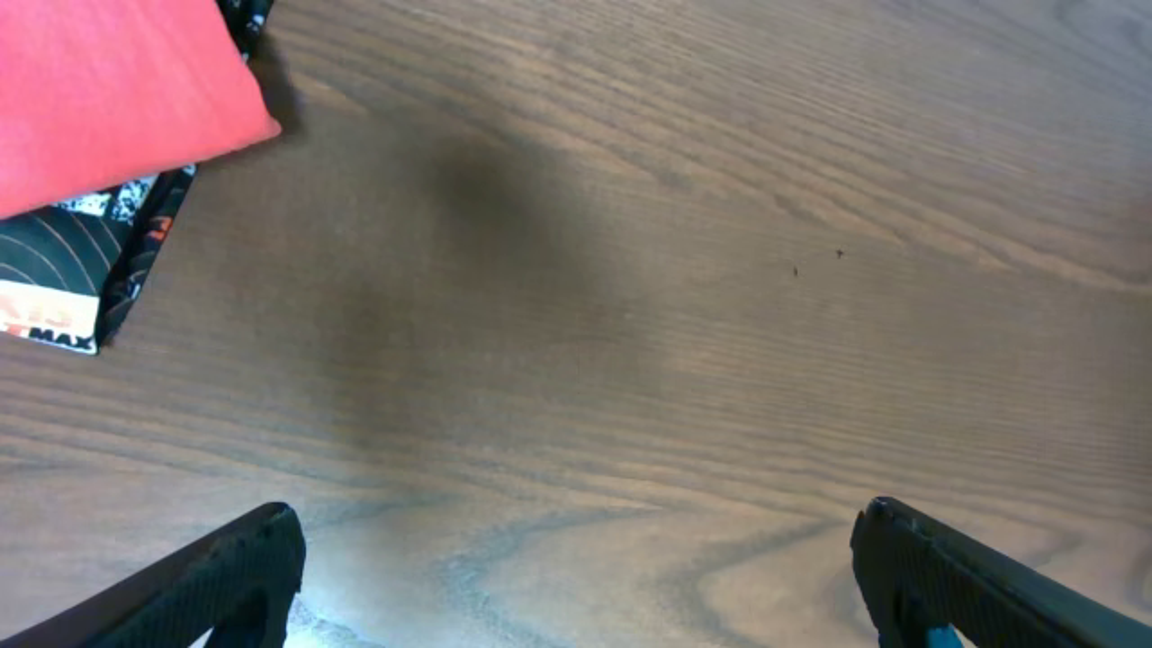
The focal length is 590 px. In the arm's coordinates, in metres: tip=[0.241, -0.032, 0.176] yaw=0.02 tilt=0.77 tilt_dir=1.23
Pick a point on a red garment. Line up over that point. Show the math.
Red garment: at (130, 90)
Spot straight below the gripper: (444, 494)
Offset right in the image: about -0.126 m
Offset up in the image: about 0.139 m
Image right, in the arm's axes = (cos(yaw), sin(yaw)) = (cos(0.02), sin(0.02)) = (1.000, 0.020)
Image up, in the arm's axes = (-sin(yaw), cos(yaw)) = (-0.020, 1.000)
Move = offset right * image right + offset up * image up = -0.126 * (1.000, 0.020) + 0.139 * (-0.020, 1.000) = (-0.129, 0.136) m
Target = tip + move = (0.241, -0.032) + (-0.129, 0.136) = (0.112, 0.104) m
Distance to move = sqrt((-0.129)^2 + 0.136^2) = 0.187 m
Lined up before moving (within 0.02 m)? 0.187 >= 0.02, so no
